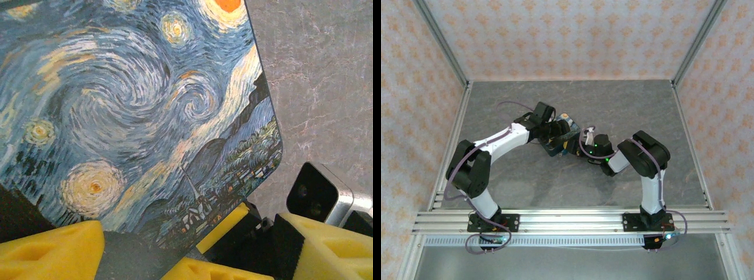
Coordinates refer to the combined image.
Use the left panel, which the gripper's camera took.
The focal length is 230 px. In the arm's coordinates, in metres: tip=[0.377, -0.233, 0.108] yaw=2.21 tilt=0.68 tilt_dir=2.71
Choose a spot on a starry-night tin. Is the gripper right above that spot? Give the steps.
Starry-night tin: at (128, 105)
Where the gripper would land: (162, 208)
Error right in the picture: about -0.014 m
Error up in the picture: about 0.049 m
Picture right, in the arm's axes = (cos(yaw), sin(yaw)) = (cos(2.21), sin(2.21)) = (-0.597, 0.803)
Picture up, in the arm's axes = (-sin(yaw), cos(yaw)) = (-0.803, -0.597)
Move = error right * picture right + error up * picture up = -0.014 * (-0.597, 0.803) + 0.049 * (-0.803, -0.597) = (-0.031, -0.040) m
New position = tip + move = (0.377, -0.233) + (-0.031, -0.040) = (0.346, -0.273) m
Length of the move = sqrt((-0.031)^2 + (-0.040)^2) = 0.051 m
Lined up (within 0.02 m)? 0.051 >= 0.02, so no
